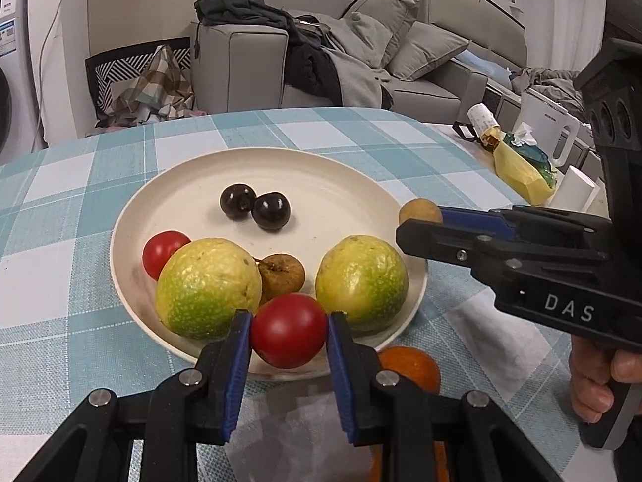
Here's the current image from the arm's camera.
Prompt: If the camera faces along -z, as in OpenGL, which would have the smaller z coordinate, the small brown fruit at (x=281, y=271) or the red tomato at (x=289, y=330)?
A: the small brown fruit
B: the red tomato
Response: A: the small brown fruit

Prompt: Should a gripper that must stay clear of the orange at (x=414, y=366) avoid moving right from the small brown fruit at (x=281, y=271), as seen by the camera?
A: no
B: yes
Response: B: yes

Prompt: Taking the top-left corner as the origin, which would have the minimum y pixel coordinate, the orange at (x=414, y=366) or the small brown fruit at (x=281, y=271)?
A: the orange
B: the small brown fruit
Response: B: the small brown fruit

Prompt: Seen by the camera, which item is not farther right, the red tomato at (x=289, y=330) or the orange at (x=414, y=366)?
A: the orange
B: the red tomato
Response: B: the red tomato

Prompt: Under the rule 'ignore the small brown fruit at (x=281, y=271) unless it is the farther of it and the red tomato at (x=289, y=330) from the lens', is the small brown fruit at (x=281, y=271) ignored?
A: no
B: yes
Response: A: no

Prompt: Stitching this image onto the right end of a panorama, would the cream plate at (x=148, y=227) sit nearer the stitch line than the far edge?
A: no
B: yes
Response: B: yes

